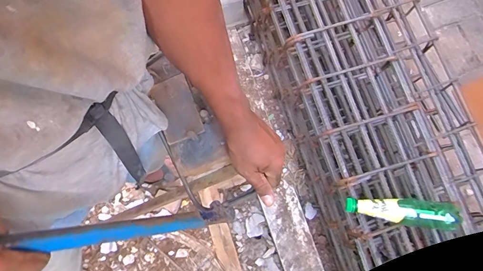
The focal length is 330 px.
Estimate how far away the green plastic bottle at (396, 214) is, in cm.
71.4
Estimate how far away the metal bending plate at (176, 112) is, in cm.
49.1
